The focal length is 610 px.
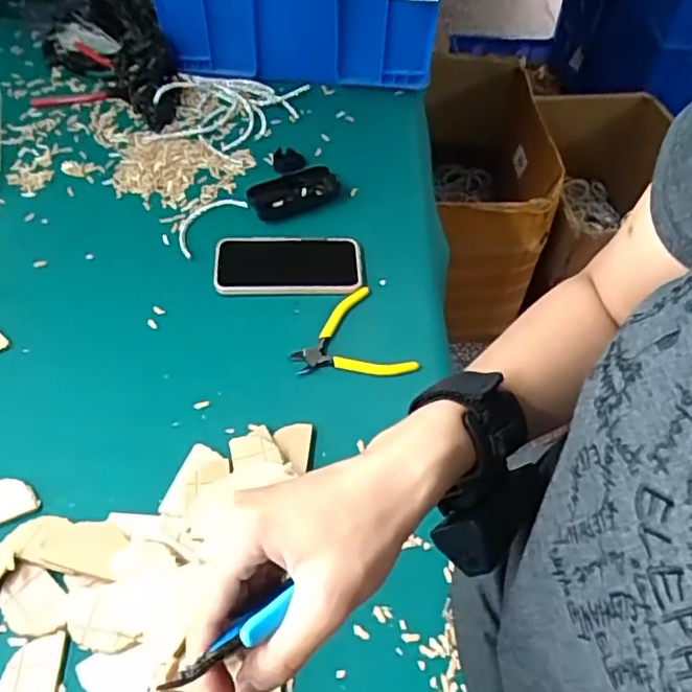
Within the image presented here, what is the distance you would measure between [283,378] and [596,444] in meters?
0.407

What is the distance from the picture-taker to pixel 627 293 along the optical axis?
31.6 cm

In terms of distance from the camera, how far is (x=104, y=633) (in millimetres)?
458

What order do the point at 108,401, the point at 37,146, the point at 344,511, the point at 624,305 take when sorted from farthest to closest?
the point at 37,146
the point at 108,401
the point at 624,305
the point at 344,511

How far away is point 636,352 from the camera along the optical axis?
0.731ft

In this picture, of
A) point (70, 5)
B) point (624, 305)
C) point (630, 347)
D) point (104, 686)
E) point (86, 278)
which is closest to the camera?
point (630, 347)

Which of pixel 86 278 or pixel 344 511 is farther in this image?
pixel 86 278

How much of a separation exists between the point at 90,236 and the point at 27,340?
0.485 feet

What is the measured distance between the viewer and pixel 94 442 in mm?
560

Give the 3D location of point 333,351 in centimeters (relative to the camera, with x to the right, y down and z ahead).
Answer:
(-1.2, 0.6, 61.9)

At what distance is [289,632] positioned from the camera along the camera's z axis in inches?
9.26

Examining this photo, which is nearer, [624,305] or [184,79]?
[624,305]

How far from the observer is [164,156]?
770 mm

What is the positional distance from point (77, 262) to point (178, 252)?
0.112m

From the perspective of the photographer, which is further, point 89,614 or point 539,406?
point 89,614

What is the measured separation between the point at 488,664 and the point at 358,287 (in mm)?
407

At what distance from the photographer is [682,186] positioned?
262mm

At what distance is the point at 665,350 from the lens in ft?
0.692

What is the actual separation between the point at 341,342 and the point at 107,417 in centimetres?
23.9

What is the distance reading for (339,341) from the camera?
62.6 cm

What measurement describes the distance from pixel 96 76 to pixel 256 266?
1.477 feet

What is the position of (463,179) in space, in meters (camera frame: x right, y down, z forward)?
(0.316, -0.449, 1.629)

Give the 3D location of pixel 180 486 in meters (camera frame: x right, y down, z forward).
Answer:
(-0.144, 0.122, 0.528)
